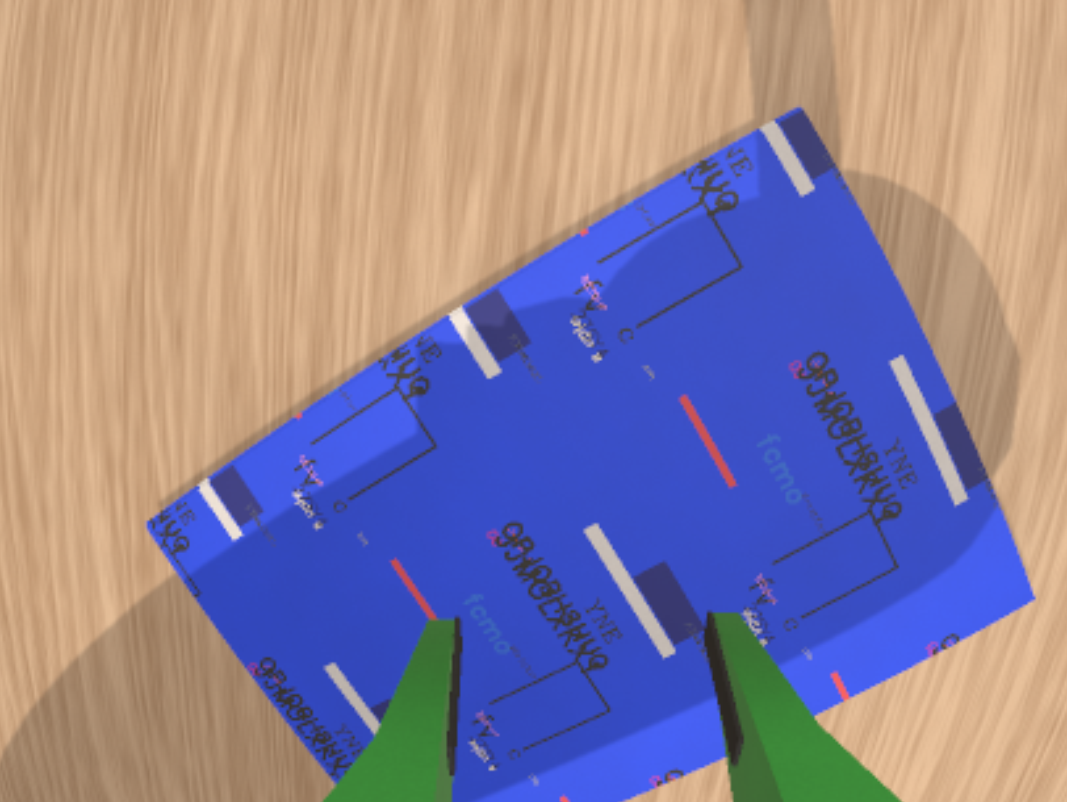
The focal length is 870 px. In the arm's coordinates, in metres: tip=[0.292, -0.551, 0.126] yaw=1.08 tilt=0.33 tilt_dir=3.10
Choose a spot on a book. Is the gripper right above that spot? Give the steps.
Book: at (616, 498)
Going straight down, the gripper lands at: (603, 510)
Gap right in the picture ~ 0.003 m
Gap up in the picture ~ 0.003 m
Picture right, in the arm's axes = (cos(yaw), sin(yaw)) = (cos(1.08), sin(1.08)) = (0.471, 0.882)
Picture up, in the arm's axes = (-sin(yaw), cos(yaw)) = (-0.882, 0.471)
Move = gap right * picture right + gap up * picture up = 0.003 * (0.471, 0.882) + 0.003 * (-0.882, 0.471) = (-0.001, 0.004) m
New position = tip + move = (0.292, -0.551) + (-0.001, 0.004) = (0.291, -0.547) m
Distance to move = sqrt((-0.001)**2 + 0.004**2) = 0.004 m
Lined up (within 0.02 m)? 0.004 < 0.02, so yes
